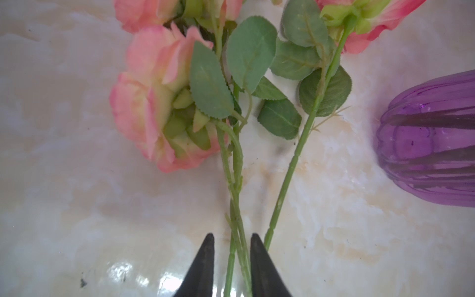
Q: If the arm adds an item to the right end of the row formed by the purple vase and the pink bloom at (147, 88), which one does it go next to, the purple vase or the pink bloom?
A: the purple vase
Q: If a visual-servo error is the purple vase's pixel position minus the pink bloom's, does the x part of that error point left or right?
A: right
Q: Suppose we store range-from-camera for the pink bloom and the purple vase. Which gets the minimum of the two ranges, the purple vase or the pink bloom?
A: the pink bloom
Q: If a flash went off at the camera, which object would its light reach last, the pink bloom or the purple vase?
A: the purple vase
